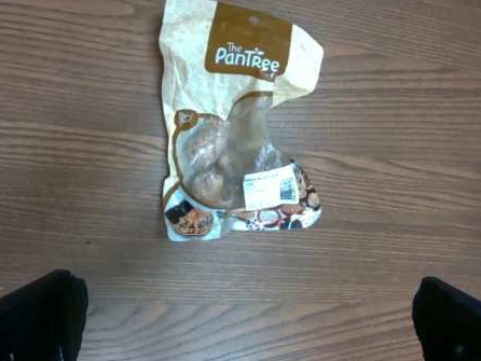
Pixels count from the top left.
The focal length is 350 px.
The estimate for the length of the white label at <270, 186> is 4.6 centimeters.
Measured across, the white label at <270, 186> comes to 3.1 centimeters.
